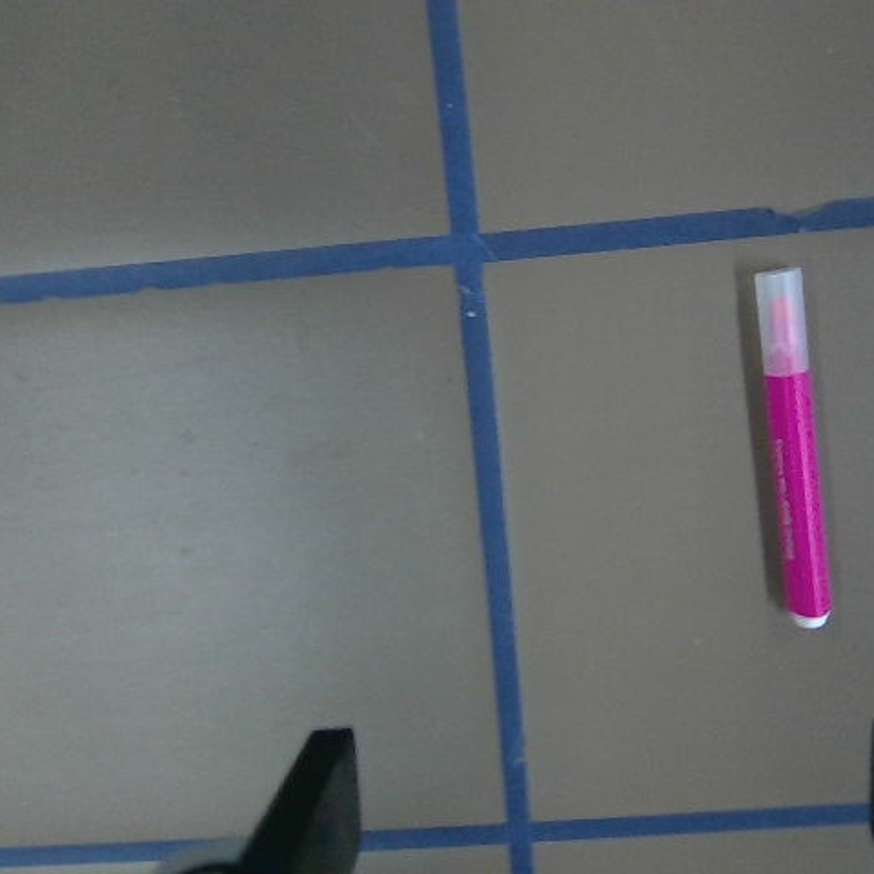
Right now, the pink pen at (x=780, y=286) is 7.2 in from the gripper tips.
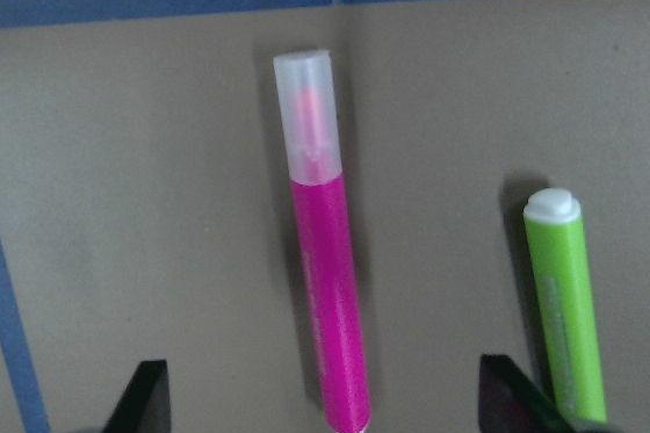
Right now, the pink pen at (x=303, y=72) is 3.4 in from the gripper tips.
